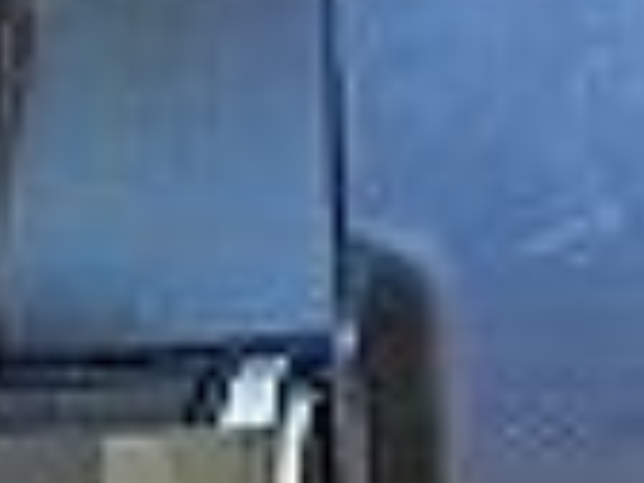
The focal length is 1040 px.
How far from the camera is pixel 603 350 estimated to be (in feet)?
1.308

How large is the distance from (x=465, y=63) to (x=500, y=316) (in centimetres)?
10.8

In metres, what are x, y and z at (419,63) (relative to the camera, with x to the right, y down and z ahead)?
(0.039, -0.073, 0.450)

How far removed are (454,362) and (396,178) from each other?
8.0 centimetres

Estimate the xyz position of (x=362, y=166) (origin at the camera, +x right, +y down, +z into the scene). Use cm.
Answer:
(1.5, -3.0, 44.1)

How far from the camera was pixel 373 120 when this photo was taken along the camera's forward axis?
17.57 inches

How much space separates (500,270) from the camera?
41.4 cm

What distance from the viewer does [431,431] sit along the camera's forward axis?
39.8 centimetres

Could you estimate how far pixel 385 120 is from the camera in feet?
1.461

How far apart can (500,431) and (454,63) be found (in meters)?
0.152

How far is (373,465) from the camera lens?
39.5 centimetres

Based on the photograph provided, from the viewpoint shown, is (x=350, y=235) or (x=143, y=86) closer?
(x=350, y=235)

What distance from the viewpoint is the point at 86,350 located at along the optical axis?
0.490 m

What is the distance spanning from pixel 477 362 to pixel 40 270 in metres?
0.230

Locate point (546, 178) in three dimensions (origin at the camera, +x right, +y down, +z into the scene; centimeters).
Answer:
(8.5, -2.3, 42.3)

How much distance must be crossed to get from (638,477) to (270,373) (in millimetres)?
137

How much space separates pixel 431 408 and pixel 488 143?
0.109 meters

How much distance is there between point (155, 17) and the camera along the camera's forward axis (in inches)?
21.69

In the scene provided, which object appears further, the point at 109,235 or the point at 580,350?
the point at 109,235

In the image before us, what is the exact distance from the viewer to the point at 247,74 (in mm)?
517
